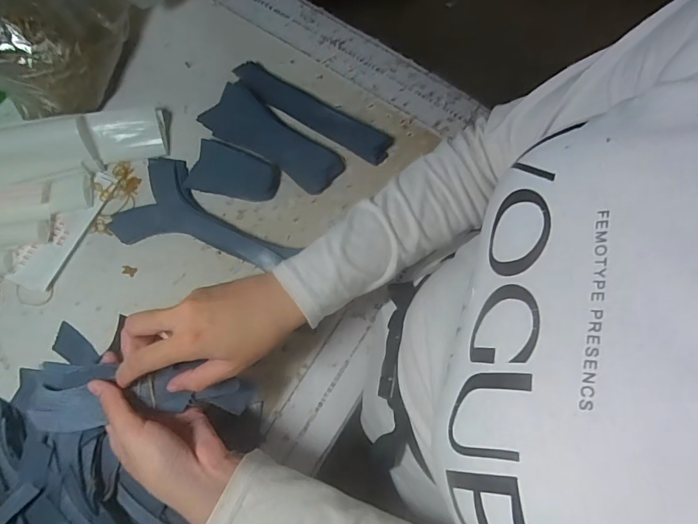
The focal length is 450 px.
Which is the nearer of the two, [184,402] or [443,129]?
[184,402]

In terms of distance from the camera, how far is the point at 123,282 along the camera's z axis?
19.29 inches

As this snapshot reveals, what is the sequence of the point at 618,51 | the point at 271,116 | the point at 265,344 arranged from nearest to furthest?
the point at 618,51 → the point at 265,344 → the point at 271,116

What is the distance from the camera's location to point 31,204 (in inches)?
18.85

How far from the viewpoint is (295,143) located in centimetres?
52.6

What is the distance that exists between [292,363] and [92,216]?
27.8 cm

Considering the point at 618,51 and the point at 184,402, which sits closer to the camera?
the point at 618,51

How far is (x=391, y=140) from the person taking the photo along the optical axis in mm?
554

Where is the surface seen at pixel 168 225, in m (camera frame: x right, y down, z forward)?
(-0.202, -0.041, 0.502)

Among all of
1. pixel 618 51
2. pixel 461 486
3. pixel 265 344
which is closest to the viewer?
pixel 461 486

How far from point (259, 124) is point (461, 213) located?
275 millimetres

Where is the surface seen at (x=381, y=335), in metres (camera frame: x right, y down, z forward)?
(0.029, 0.065, 0.408)

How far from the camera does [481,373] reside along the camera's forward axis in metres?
0.21

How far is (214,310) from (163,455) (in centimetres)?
10.4

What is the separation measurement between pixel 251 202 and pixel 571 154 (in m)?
0.38

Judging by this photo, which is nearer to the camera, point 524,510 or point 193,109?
point 524,510

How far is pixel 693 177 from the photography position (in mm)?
170

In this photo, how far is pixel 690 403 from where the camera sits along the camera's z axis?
14.8cm

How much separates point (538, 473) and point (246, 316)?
0.21 m

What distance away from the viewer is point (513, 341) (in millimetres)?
206

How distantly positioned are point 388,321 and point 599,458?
0.812ft

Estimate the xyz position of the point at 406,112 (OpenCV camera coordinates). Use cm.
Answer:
(7.0, -18.3, 56.0)

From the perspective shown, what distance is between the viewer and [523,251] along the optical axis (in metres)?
0.22
